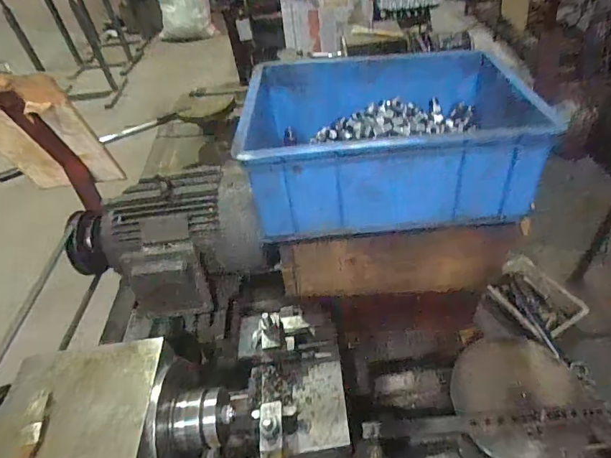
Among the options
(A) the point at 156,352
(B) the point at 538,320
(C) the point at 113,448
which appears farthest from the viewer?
(B) the point at 538,320

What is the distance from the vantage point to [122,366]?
51.6 cm

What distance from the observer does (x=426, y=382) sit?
616mm

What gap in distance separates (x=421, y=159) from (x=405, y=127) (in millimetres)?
147

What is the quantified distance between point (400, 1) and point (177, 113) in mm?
1615

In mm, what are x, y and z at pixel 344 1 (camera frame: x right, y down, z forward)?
(258, -1463, 2561)

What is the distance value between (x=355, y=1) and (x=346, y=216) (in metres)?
2.47

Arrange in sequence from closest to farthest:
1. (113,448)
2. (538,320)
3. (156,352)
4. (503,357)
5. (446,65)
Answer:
(113,448)
(156,352)
(503,357)
(446,65)
(538,320)

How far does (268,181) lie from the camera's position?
1.656 ft

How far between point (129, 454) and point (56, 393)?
127 mm

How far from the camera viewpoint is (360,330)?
2.609ft

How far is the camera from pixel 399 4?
2274mm

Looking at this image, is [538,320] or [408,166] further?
[538,320]

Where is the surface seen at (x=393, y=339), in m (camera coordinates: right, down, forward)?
(0.179, 0.225, 0.803)

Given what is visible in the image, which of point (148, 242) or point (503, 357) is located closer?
point (503, 357)

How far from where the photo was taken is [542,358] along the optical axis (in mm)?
597

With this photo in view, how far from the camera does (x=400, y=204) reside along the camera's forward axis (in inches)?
21.34

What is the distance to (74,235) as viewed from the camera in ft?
2.64

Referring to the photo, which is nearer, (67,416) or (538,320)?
(67,416)

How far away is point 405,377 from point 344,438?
16.8 centimetres

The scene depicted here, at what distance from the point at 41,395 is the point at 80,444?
0.08 meters

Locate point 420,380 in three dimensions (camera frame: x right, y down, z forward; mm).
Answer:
(183, 241, 621)

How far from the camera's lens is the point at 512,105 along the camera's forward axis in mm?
564
